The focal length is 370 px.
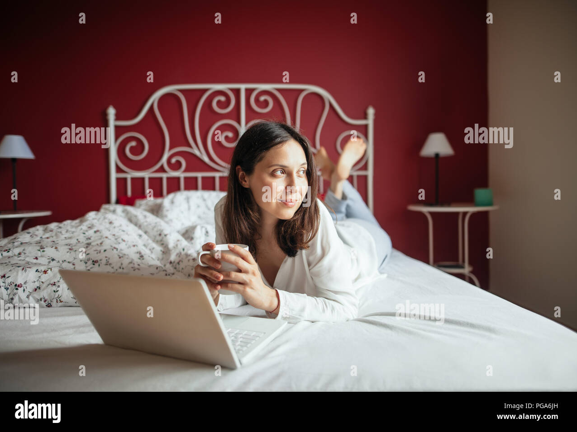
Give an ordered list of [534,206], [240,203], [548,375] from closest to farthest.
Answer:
[548,375], [240,203], [534,206]

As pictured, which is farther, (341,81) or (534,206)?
(341,81)

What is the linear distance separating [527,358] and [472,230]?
7.37ft

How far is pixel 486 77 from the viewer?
8.75 feet

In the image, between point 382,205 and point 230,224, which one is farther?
point 382,205

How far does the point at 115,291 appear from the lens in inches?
24.3

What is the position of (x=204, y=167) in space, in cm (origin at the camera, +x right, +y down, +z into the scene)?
(-59, -34, 258)

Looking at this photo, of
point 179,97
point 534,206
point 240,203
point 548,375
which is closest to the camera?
point 548,375

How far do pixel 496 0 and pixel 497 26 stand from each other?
0.60 feet

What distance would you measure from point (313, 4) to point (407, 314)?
241 cm

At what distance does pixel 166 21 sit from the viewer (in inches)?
99.8

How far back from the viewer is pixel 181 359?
692 mm

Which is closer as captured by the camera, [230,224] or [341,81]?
[230,224]

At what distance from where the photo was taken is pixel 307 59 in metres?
2.61

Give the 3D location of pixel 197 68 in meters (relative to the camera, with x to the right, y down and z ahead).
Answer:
(-0.64, -1.04, 2.57)

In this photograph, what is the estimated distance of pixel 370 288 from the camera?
1.29 metres

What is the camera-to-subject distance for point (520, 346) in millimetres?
727

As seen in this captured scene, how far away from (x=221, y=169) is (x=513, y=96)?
1988 mm

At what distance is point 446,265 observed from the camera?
8.00ft

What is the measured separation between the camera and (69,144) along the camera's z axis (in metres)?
2.53

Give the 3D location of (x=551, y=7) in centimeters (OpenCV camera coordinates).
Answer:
(142, -112, 197)

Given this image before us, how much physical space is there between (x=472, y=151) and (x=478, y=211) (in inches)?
17.8

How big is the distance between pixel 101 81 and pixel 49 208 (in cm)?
96
